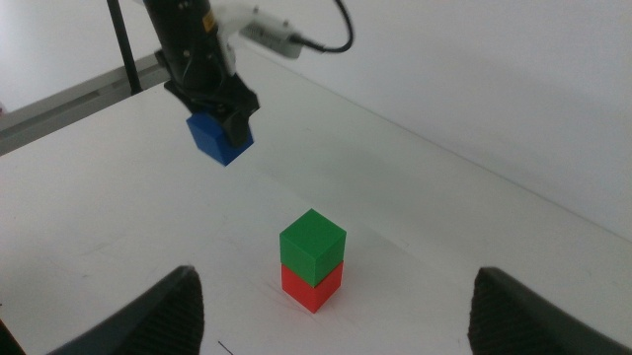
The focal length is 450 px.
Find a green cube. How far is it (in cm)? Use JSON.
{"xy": [312, 238], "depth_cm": 45.7}
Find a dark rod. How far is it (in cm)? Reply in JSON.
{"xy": [119, 18], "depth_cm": 76.6}
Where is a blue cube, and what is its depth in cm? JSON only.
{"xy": [209, 137], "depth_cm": 46.3}
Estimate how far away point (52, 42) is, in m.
0.917
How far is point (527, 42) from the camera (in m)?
0.567
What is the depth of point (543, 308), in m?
0.092
